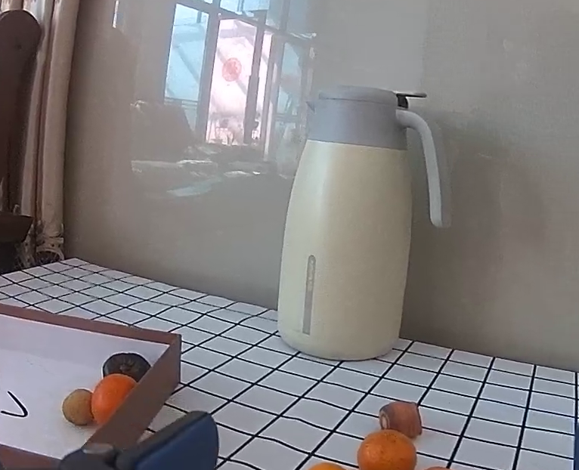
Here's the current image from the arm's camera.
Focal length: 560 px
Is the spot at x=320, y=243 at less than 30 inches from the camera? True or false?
True
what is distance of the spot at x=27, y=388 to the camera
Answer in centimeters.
The camera is 44.0 centimeters from the spot at x=27, y=388.
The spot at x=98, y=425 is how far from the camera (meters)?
I'd say 0.395 meters.
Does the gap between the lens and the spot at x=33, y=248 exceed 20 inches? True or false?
True
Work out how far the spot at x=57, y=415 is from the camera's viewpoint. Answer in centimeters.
Estimated at 40.2 centimeters.
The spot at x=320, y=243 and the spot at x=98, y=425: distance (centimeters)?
Around 27.1 centimeters.
